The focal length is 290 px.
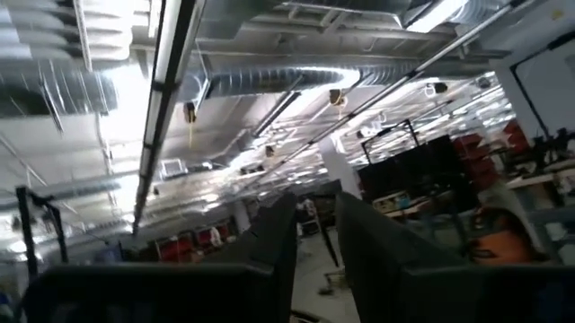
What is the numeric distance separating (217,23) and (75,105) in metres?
1.464

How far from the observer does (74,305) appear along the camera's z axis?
0.035 meters

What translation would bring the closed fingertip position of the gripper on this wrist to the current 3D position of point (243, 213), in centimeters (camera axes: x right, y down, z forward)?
(-81.5, 100.8, 550.5)

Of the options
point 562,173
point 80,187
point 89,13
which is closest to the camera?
point 89,13

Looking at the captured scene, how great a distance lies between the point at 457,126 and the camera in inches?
212.50

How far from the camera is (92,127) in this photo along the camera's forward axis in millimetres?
3698

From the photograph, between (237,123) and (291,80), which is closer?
(291,80)

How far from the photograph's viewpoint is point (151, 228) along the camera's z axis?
523.4 cm

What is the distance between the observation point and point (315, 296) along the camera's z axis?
394.9cm

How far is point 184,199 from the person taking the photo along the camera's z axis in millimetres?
5449

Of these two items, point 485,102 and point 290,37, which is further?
point 485,102

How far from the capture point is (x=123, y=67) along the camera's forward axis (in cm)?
234.3

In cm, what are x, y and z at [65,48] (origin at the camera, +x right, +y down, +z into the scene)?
(-150.7, -75.8, 197.5)

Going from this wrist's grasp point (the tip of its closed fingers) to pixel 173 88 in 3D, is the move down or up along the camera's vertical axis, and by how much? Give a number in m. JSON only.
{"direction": "up", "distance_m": 0.532}

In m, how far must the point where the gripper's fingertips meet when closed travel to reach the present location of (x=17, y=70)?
2.725

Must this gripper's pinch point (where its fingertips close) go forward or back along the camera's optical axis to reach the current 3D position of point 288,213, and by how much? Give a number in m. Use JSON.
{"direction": "back", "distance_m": 0.025}

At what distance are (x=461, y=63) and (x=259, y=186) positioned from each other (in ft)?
13.638

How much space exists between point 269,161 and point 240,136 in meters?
0.841

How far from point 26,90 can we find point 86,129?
65.24 inches

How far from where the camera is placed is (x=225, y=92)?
10.299 feet

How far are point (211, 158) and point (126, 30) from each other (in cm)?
389.9

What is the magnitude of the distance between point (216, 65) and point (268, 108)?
6.366 ft

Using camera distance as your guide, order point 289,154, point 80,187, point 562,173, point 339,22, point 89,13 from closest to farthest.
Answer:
1. point 89,13
2. point 562,173
3. point 339,22
4. point 80,187
5. point 289,154

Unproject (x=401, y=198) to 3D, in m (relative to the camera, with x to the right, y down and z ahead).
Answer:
(1.398, 0.473, 3.525)

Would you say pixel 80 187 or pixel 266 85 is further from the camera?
pixel 80 187

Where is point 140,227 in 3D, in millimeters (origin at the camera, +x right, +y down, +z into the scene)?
(-2605, 1217, 5210)

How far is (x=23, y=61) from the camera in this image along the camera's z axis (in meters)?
1.954
